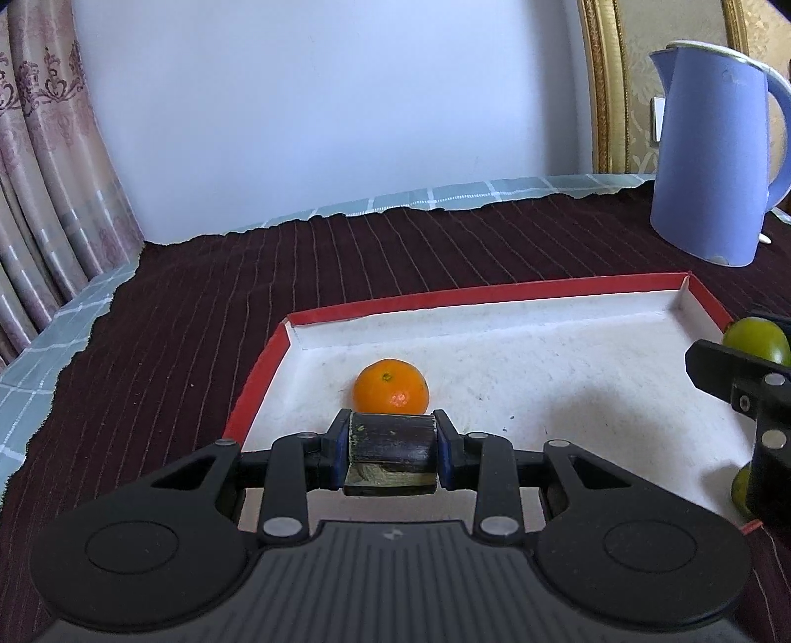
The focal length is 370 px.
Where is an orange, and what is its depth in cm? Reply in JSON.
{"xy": [388, 385], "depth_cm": 19.2}
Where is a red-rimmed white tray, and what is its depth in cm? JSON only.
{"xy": [578, 360], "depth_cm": 21.5}
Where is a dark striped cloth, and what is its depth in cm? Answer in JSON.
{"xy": [152, 389], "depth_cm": 27.4}
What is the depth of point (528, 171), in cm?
69.6
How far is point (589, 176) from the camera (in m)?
0.496
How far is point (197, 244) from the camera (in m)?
0.541
